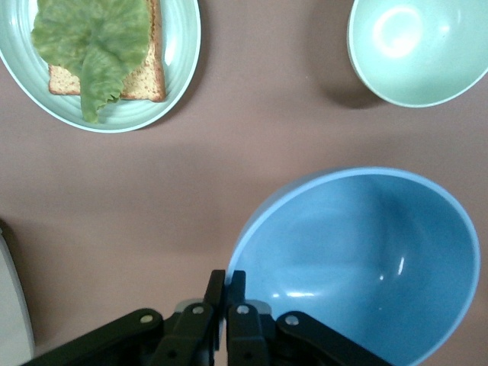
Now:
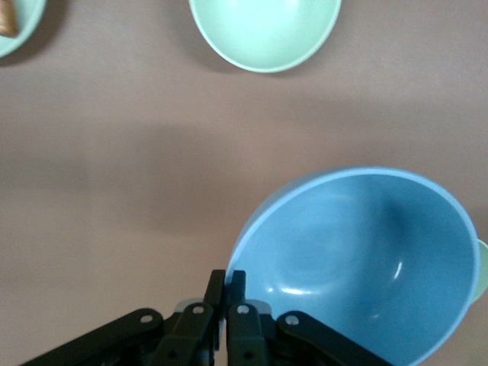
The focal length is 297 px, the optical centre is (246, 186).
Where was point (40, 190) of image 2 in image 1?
[176, 240]
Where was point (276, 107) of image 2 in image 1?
[413, 136]
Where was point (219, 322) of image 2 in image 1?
on the gripper
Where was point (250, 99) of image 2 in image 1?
[386, 131]
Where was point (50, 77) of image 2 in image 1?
[189, 132]
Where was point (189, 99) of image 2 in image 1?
[324, 138]
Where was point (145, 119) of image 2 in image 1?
[279, 162]
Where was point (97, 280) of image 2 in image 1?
hidden
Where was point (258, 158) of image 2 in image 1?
hidden
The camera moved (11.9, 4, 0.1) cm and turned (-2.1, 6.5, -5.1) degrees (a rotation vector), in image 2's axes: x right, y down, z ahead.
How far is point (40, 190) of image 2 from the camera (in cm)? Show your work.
In image 1: (176, 240)
Lens distortion: small
With the camera's turn undone = (176, 240) rotated by (2.1, -6.5, 5.1) degrees = (136, 222)
Shift in x = 136 - 40 = 96 px
Pixels from centre = 136 - 246 = -110 px
Depth = (focal length × move right - pixels from centre × move ahead) / shift = (297 × 11.9 - (-110) × 0.1) / 96 = (3534.3 - (-11)) / 96 = 3545.3 / 96 = 36.9 cm
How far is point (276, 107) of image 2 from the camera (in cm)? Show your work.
In image 1: (413, 136)
Lens distortion: small
With the camera's turn undone = (413, 136) rotated by (2.1, -6.5, 5.1) degrees = (376, 141)
Shift in x = 376 - 276 = 100 px
Pixels from centre = 376 - 246 = 130 px
Depth = (focal length × move right - pixels from centre × move ahead) / shift = (297 × 11.9 - 130 × 0.1) / 100 = (3534.3 - 13) / 100 = 3521.3 / 100 = 35.2 cm
